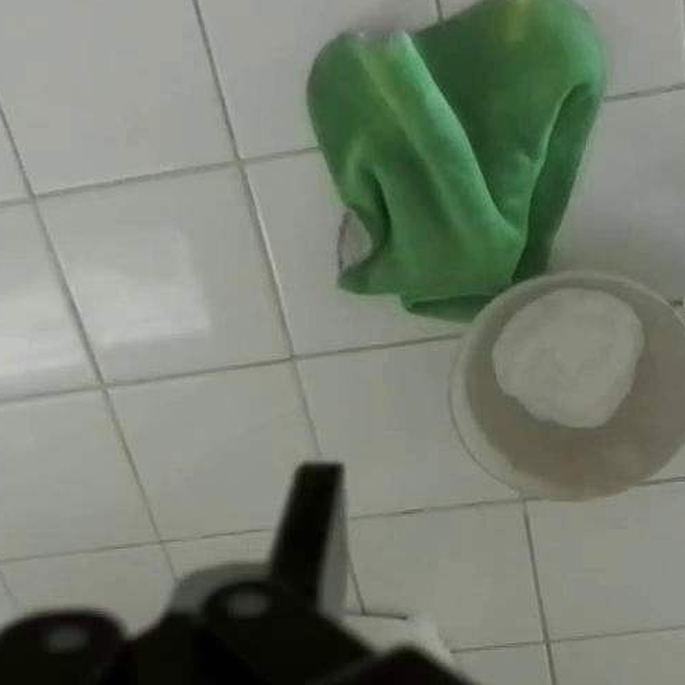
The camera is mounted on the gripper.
Edge to edge, the green cloth seen at (x=455, y=107) spans 12.5 centimeters.
Measured in 3D, the distance from the off-white bowl seen at (x=560, y=462) to the green cloth seen at (x=455, y=107) is 19.1 centimeters.
